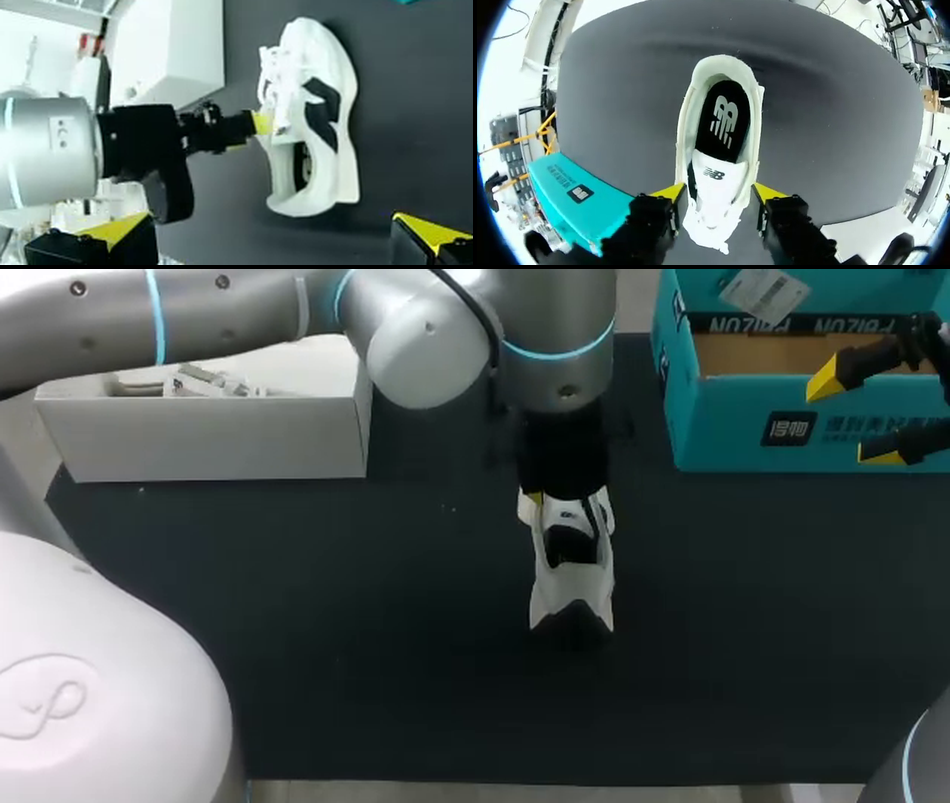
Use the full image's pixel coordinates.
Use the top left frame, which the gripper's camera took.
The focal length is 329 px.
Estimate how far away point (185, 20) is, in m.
0.654
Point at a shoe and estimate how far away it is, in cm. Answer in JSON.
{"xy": [312, 134], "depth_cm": 40.5}
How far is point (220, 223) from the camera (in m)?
0.638
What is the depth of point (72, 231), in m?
2.982
